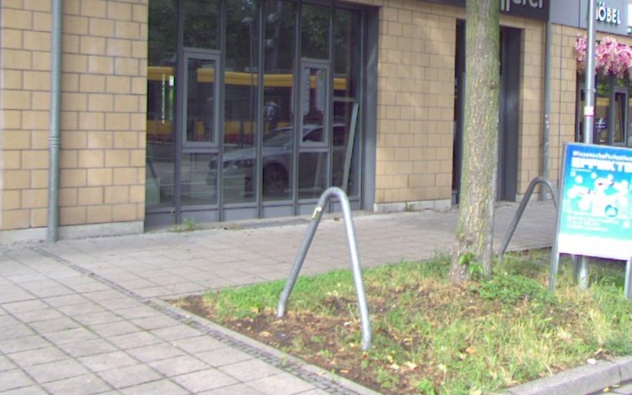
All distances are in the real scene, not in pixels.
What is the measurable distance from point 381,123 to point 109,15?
4.34 meters

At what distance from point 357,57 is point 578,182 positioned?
5.85 m

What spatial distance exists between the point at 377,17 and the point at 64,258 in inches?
234

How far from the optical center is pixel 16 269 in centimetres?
691

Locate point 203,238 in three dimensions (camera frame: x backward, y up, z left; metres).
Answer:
(-8.78, -0.43, 1.26)

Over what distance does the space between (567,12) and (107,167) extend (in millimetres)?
9119

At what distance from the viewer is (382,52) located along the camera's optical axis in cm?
1119

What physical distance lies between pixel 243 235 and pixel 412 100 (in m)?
3.92

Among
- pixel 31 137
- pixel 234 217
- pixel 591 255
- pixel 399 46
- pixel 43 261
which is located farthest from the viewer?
pixel 399 46

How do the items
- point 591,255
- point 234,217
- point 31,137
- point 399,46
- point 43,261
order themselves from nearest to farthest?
1. point 591,255
2. point 43,261
3. point 31,137
4. point 234,217
5. point 399,46

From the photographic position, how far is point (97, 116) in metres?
8.69

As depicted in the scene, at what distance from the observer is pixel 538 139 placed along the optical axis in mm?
13656

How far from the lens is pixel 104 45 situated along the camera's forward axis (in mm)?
8622

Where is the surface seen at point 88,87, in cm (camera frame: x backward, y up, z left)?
(-856, 117, 249)

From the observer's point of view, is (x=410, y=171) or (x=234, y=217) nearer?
(x=234, y=217)

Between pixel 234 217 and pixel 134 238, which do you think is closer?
pixel 134 238

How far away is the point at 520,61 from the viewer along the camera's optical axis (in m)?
13.3

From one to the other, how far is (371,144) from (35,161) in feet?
16.4

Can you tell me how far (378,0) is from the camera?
11047 mm

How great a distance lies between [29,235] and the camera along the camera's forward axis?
836 centimetres

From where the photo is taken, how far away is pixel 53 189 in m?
8.27

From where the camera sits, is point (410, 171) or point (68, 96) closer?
point (68, 96)

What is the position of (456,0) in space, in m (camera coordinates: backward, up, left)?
(-11.99, 3.01, -2.22)
